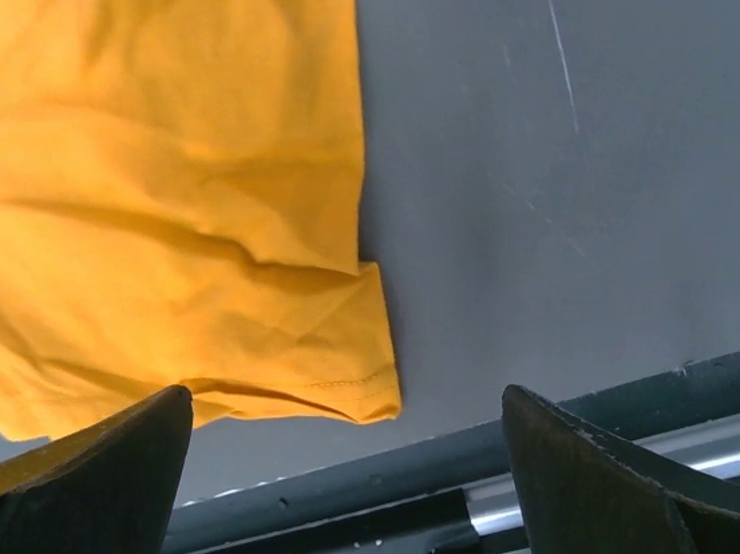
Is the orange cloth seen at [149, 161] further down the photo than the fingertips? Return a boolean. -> False
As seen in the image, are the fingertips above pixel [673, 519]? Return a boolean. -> True
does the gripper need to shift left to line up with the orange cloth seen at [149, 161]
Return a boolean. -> True
